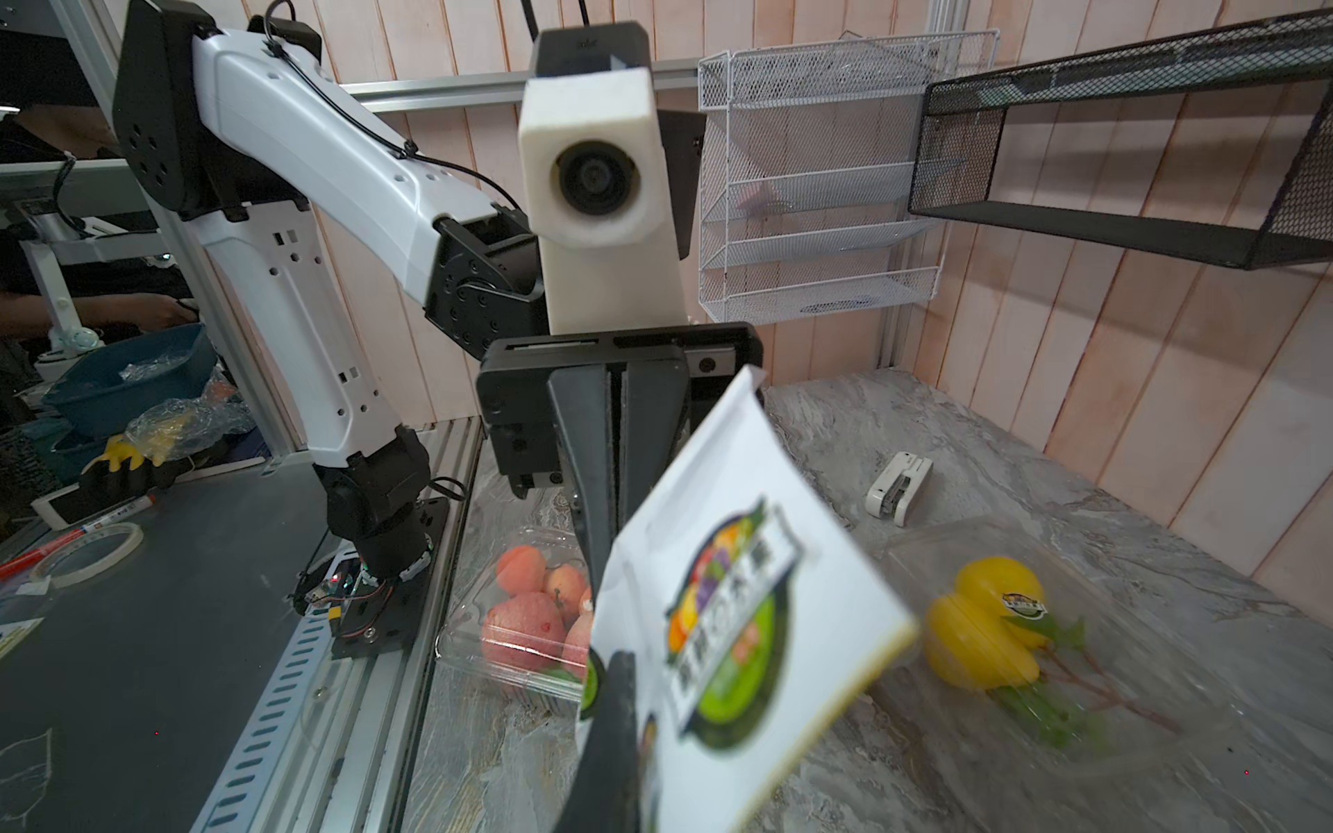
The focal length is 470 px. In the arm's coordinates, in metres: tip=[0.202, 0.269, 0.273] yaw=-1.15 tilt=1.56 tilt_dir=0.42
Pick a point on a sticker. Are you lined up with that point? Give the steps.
Sticker: pixel (1025, 605)
Where the gripper would land if lowered vertically: (642, 676)
Gap right in the picture ≈ 0.252 m
Gap up in the picture ≈ 0.170 m
Picture right, in the arm's axes = (cos(yaw), sin(yaw)) = (cos(-1.15), sin(-1.15)) = (0.408, -0.913)
Picture up, in the arm's axes = (-sin(yaw), cos(yaw)) = (0.913, 0.408)
Move = gap right × picture right + gap up × picture up = 0.252 × (0.408, -0.913) + 0.170 × (0.913, 0.408) = (0.258, -0.161) m
Target = tip + move = (0.202, 0.269) + (0.258, -0.161) = (0.460, 0.108) m
Distance to move = √(0.258² + (-0.161)²) = 0.304 m
Lined up (within 0.02 m)? 0.304 ≥ 0.02, so no
